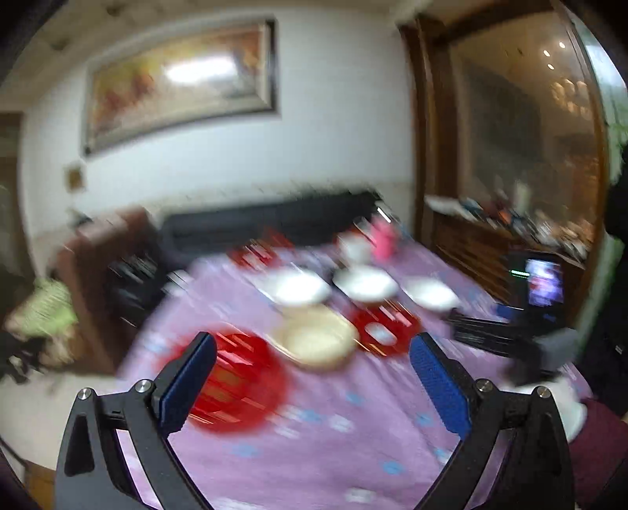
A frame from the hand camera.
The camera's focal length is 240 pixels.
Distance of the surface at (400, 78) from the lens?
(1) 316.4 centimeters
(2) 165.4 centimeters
(2) 165.4 centimeters
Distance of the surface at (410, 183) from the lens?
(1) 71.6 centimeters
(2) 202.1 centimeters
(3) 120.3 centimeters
(2) 202.1 centimeters
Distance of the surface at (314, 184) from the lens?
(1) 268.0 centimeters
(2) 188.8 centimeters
(2) 188.8 centimeters
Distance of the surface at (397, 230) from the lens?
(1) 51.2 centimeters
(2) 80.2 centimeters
(2) 80.2 centimeters
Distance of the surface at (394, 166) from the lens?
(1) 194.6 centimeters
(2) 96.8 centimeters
(1) 194.6 centimeters
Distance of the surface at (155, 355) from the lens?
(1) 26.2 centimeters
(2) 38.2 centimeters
(2) 38.2 centimeters
